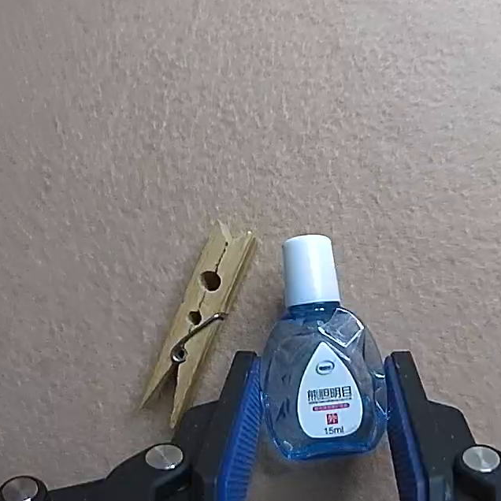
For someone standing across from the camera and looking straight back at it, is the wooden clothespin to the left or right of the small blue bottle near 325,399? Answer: right
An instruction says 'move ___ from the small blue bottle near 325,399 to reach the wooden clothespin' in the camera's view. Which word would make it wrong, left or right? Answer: right
